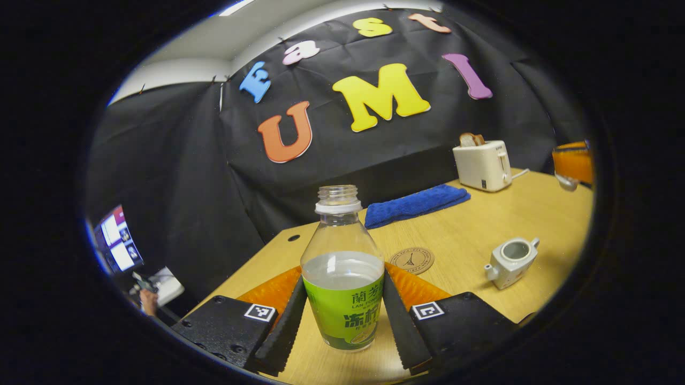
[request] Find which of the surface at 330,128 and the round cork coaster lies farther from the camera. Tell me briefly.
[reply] The surface at 330,128, I'd say.
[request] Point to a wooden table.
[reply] 481,224
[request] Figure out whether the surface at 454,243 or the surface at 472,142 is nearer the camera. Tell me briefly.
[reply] Closer: the surface at 454,243
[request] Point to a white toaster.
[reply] 482,164
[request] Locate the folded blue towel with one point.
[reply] 416,205
